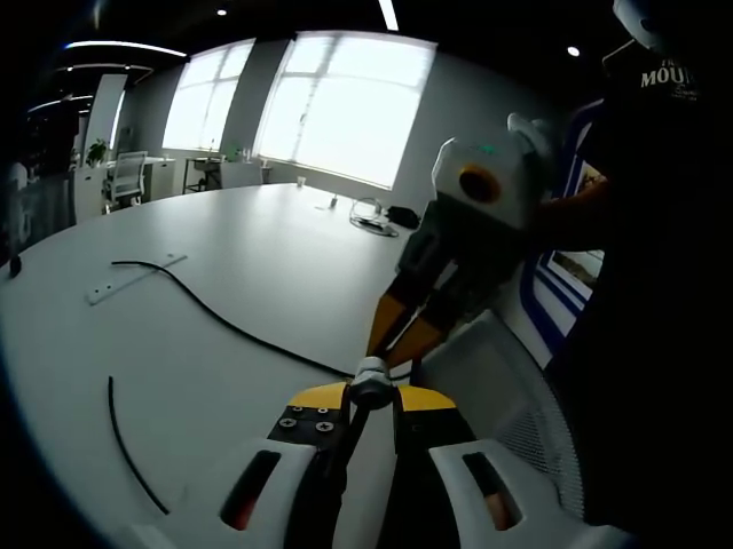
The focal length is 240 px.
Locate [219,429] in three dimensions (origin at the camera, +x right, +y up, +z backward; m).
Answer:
(-0.174, -0.177, -0.197)

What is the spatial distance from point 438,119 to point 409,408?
2.58m

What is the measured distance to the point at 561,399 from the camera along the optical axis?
168 mm

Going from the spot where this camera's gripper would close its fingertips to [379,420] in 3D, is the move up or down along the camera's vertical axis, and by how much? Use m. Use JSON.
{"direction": "down", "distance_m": 0.136}

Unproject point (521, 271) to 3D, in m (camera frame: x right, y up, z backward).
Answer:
(1.443, 0.046, -1.989)

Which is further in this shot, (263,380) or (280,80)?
(280,80)

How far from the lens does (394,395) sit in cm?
10.2

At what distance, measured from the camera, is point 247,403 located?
0.25 m

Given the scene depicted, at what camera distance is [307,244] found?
78.2 cm

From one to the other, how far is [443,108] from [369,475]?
8.777 feet

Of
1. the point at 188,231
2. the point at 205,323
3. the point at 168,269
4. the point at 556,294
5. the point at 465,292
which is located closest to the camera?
the point at 465,292

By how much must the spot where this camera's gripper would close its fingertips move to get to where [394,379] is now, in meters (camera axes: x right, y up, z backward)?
(0.036, -0.107, -0.249)

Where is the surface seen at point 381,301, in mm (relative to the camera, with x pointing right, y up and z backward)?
(9, -18, -176)

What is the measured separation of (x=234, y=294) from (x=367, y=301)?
297 millimetres

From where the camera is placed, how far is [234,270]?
507mm

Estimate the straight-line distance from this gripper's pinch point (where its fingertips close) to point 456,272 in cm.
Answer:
9.9

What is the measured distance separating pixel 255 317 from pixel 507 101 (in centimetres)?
280.3

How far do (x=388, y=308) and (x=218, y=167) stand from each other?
330.4 centimetres

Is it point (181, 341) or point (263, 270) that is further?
point (263, 270)

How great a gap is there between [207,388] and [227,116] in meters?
3.69

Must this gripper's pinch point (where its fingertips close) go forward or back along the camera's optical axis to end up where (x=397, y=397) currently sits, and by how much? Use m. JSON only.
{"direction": "back", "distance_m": 0.018}

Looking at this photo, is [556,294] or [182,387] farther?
[556,294]

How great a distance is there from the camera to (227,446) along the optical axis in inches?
7.20

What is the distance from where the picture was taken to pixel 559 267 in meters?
1.45

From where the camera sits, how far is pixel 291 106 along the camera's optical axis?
2.29m

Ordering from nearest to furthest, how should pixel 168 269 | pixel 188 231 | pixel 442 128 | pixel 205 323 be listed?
pixel 205 323
pixel 168 269
pixel 188 231
pixel 442 128

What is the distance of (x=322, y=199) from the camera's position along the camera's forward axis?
1586mm
